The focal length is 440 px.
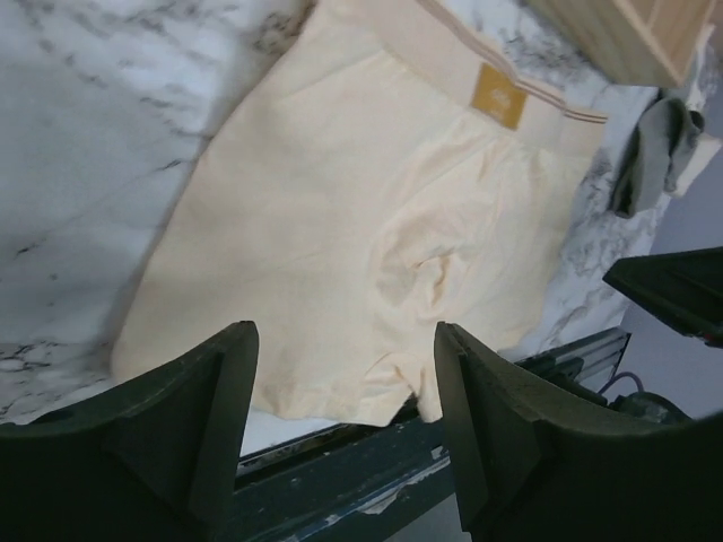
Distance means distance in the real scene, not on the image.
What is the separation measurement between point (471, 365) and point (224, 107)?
12.6cm

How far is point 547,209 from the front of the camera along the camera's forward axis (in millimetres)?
377

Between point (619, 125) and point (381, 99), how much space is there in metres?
0.325

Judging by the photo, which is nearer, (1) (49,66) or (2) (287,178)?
(1) (49,66)

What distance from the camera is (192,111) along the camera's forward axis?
15.4 centimetres

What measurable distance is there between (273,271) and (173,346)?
0.173 ft

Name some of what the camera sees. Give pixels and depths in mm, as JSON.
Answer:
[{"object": "grey underwear", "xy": [653, 158], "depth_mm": 472}]

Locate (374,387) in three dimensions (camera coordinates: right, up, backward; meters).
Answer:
(0.006, -0.073, -0.291)

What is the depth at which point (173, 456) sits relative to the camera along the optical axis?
0.084 m

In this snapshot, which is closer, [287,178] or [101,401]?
[101,401]

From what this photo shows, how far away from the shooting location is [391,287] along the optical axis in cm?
26.6

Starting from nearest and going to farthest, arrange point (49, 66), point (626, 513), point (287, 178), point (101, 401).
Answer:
point (626, 513) → point (101, 401) → point (49, 66) → point (287, 178)

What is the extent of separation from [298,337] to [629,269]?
26.7cm

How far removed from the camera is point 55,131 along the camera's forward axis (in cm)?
12.9

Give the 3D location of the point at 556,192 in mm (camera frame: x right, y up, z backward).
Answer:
(164, 72, -377)

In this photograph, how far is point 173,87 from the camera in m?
0.147

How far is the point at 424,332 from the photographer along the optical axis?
309mm

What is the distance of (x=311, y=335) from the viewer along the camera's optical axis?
234 mm
